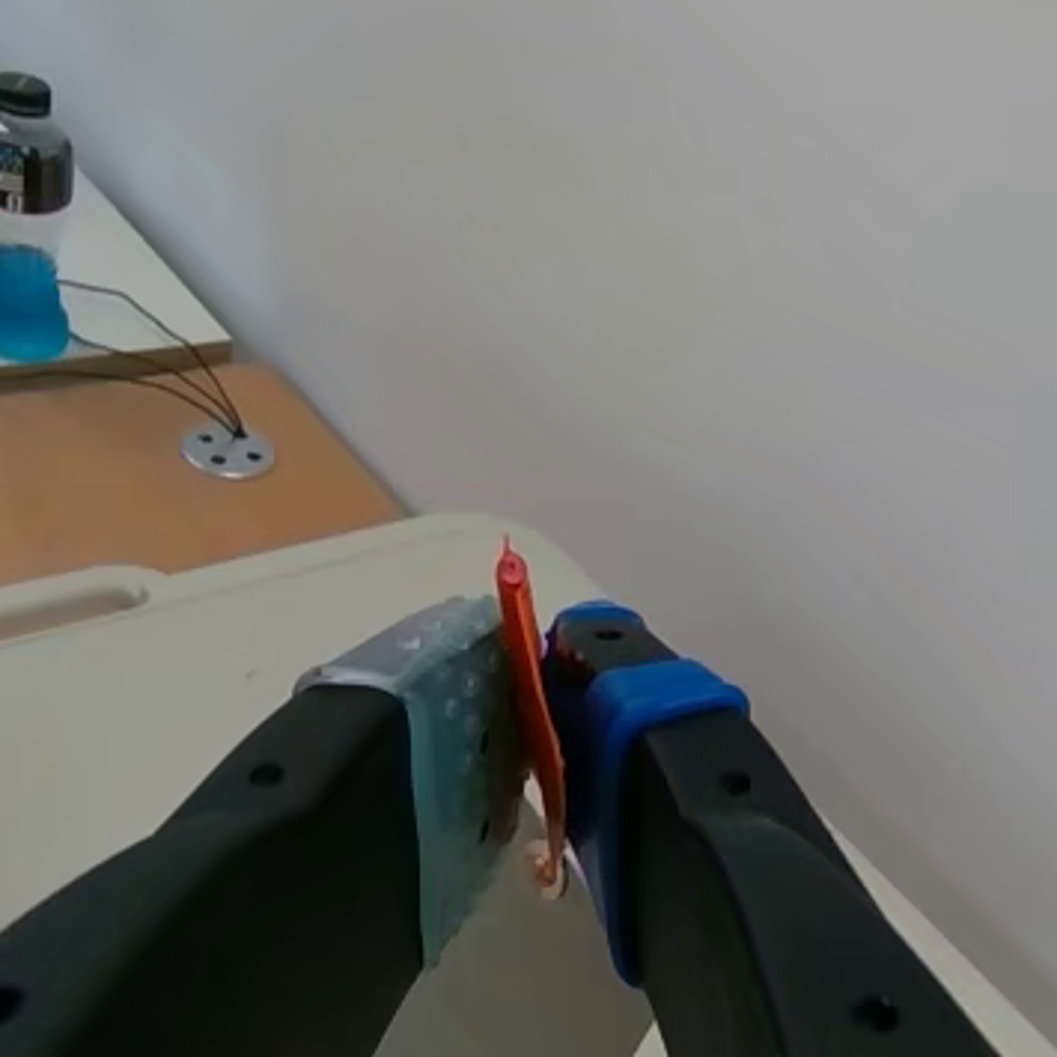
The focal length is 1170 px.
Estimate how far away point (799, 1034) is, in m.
0.06
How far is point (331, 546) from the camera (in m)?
0.60
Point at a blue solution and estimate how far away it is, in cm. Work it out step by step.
Pixel: (19, 314)
Opposite edges: (23, 248), (23, 361)
Size in the image = 361 - 248 = 113 px
Real size ~ 9.2 cm
Distance from the camera = focal length * real size / size in the image = 1170 * 9.2 / 113 = 95.3 cm
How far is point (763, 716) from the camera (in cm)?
77.0
